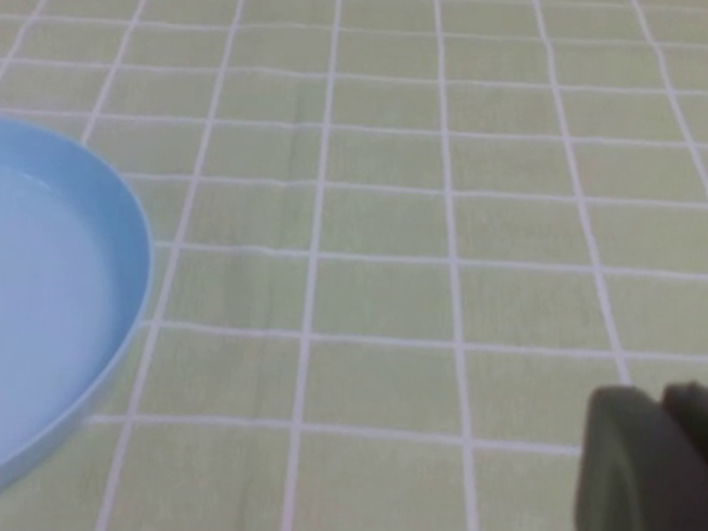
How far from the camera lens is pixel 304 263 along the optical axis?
13.64 inches

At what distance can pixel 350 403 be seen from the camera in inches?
11.76

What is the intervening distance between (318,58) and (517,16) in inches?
4.25

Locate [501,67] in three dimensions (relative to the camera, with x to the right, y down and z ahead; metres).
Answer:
(0.067, -0.091, 0.455)

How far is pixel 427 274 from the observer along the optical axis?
346mm

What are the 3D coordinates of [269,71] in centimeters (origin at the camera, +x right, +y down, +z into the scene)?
(-3.9, -8.9, 44.4)

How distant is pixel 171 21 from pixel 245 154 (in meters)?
0.119

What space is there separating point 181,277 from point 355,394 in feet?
0.261

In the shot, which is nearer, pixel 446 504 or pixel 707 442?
pixel 707 442

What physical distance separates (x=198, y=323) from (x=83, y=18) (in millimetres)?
226

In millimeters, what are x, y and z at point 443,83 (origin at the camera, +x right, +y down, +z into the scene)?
(40, -82, 442)

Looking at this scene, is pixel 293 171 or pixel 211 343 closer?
pixel 211 343

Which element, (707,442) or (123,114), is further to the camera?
(123,114)

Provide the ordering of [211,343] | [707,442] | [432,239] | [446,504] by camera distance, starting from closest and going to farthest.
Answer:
[707,442]
[446,504]
[211,343]
[432,239]

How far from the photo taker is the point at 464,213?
1.222 ft

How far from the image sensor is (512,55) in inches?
18.27

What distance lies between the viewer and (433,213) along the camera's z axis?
371 millimetres

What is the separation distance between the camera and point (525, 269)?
1.148 feet

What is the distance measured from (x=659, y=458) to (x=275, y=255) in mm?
259

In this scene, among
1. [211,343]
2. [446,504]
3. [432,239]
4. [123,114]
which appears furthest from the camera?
[123,114]

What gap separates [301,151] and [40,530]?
0.193 meters

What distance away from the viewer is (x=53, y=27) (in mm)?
467

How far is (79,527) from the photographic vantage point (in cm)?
26.1
